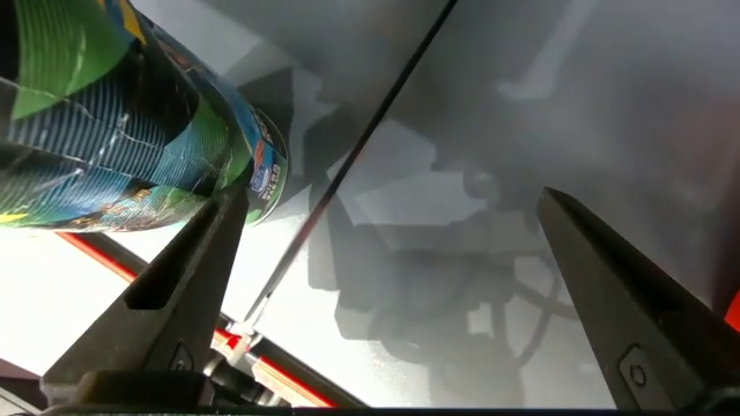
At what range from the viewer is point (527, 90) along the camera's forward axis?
0.656 feet

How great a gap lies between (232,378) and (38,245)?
4.61 inches

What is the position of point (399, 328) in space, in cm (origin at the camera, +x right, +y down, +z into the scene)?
(1.4, 6.0, 18.2)

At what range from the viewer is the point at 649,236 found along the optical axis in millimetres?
189

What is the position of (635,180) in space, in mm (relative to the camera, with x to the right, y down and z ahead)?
(134, -11, 193)

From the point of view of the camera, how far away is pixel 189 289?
83mm

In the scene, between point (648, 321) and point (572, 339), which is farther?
point (572, 339)

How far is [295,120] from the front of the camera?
19.7 cm

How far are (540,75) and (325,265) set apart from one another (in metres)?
0.148

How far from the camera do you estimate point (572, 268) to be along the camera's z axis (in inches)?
4.07

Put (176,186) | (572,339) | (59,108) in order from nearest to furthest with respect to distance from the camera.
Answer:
(59,108)
(176,186)
(572,339)

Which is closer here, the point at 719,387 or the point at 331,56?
the point at 719,387

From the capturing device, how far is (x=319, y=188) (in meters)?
0.192

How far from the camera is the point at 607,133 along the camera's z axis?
0.645 feet

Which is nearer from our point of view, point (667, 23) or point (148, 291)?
point (148, 291)

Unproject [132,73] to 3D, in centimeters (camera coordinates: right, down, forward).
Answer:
(-4.6, -2.5, 7.3)

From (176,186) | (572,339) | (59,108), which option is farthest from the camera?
(572,339)

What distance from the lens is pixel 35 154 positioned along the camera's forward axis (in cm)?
6.2

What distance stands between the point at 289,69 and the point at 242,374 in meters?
0.154

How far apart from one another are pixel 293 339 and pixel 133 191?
115 mm

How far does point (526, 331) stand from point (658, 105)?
13.5 centimetres

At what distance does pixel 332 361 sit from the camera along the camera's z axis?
179 mm

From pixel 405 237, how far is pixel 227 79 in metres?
0.124
